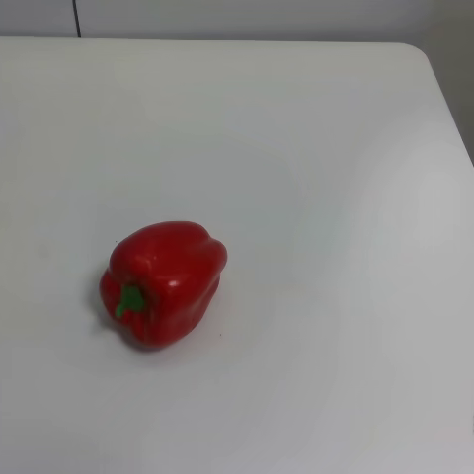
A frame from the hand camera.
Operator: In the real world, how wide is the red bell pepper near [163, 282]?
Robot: 0.077 m.
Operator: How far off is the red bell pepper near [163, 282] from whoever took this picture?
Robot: 0.371 m.
